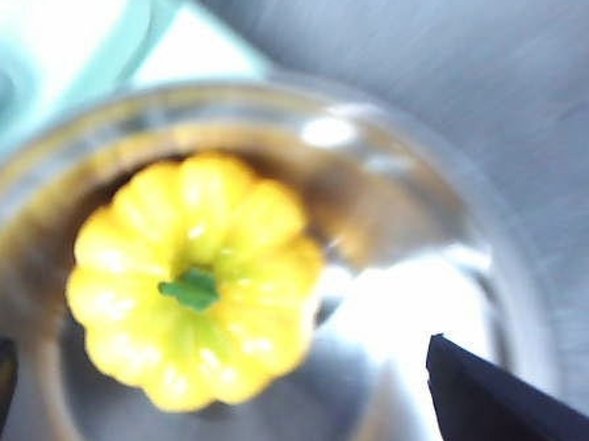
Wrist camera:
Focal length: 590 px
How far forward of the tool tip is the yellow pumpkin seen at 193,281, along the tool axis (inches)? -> The yellow pumpkin seen at 193,281: 1.8 in.
